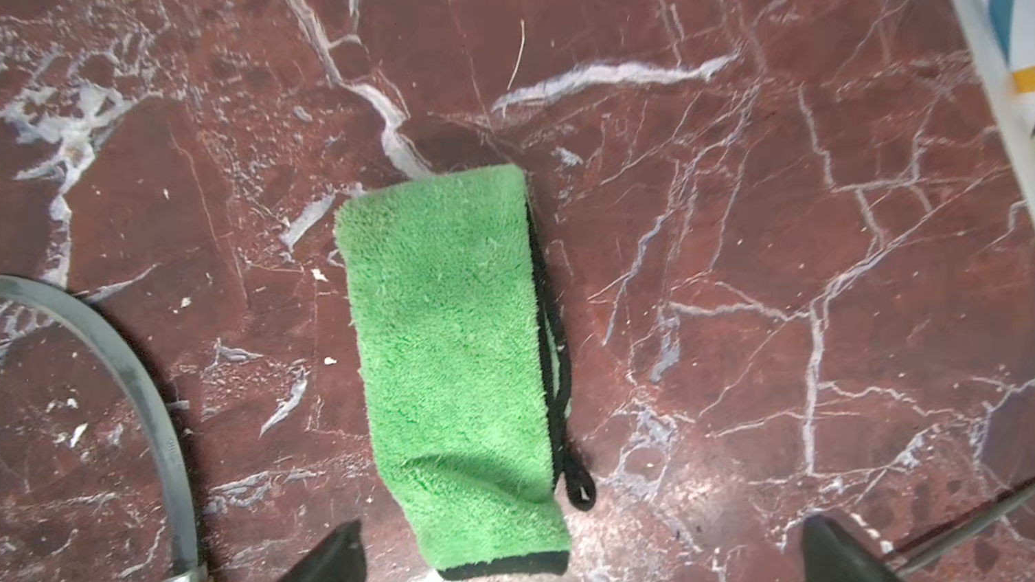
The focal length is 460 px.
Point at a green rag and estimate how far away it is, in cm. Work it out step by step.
Position in the image: (454, 312)
Edge pixels: (366, 399), (568, 361)
Size in pixels = √((568 - 366)² + (399 - 361)²) = 206 px
Real size ≈ 8.8 cm
Distance = focal length · real size / size in pixels = 460 · 8.8 / 206 = 19.7 cm
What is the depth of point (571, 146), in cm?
24.1
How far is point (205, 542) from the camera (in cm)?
23.0
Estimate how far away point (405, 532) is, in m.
0.23
